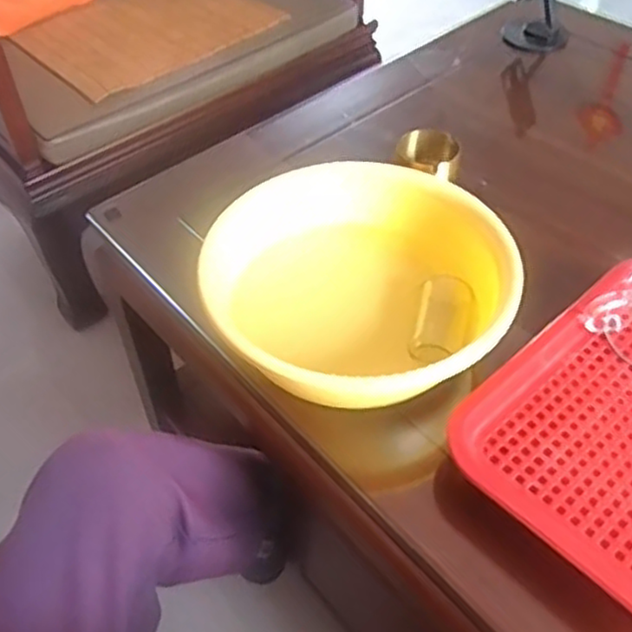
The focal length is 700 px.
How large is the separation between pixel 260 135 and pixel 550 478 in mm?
583

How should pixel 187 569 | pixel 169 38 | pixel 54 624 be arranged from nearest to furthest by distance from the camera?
pixel 54 624 → pixel 187 569 → pixel 169 38

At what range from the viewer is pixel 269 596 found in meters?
1.00

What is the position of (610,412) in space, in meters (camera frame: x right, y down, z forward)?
(0.253, 0.084, 0.636)

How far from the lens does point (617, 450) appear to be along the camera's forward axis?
2.003ft

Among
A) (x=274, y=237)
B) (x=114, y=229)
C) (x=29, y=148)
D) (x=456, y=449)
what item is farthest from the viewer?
(x=29, y=148)

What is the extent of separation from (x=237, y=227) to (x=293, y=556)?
1.495ft

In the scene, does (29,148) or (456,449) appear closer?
(456,449)

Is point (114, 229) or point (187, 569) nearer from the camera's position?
point (187, 569)

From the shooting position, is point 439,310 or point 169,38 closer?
point 439,310

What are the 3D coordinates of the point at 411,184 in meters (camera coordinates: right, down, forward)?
(0.101, -0.143, 0.775)

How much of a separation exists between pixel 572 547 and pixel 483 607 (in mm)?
131

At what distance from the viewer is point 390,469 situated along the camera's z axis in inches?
27.31

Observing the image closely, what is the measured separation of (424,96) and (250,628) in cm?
79.3

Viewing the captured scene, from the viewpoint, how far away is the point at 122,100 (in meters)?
1.22

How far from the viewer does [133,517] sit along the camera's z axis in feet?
1.81

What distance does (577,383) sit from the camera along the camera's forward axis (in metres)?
0.65

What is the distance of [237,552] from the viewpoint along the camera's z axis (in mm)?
781

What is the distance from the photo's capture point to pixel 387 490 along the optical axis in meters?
0.69

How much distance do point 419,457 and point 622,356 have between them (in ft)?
0.68

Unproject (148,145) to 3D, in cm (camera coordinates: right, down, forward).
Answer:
(-31.9, -32.3, 129.5)

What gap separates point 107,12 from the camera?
1.41 metres

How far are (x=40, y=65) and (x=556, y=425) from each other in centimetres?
112.4
